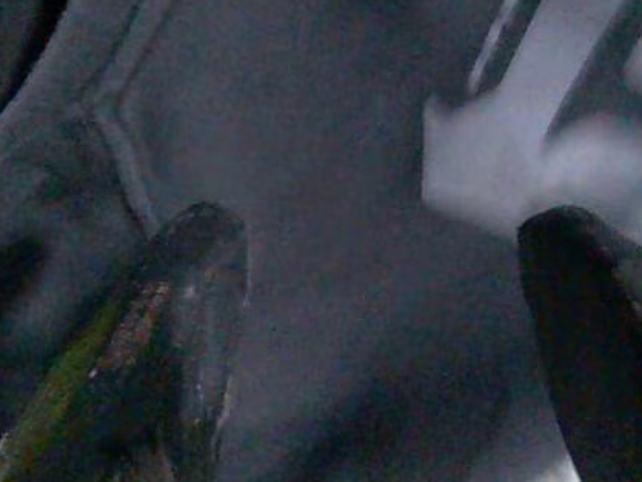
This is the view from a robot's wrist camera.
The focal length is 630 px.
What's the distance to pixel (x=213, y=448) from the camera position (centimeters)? 7.9 centimeters
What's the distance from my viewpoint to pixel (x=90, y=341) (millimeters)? 64 millimeters
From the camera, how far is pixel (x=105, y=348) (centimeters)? 6.2 centimeters
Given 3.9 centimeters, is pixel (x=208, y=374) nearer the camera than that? No
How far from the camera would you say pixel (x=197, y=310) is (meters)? 0.075 meters
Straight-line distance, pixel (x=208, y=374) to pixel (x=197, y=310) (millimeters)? 9 millimeters
